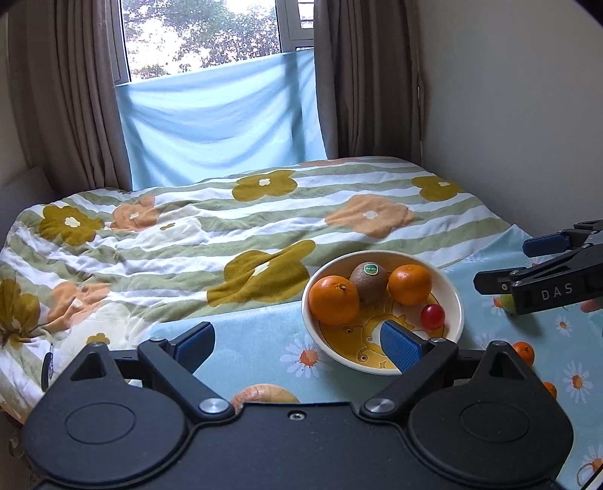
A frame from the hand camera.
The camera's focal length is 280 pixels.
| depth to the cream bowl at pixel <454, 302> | 31 cm |
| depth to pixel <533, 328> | 29 cm |
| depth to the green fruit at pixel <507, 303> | 30 cm |
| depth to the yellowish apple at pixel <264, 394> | 22 cm |
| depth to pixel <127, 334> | 58 cm |
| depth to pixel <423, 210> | 89 cm |
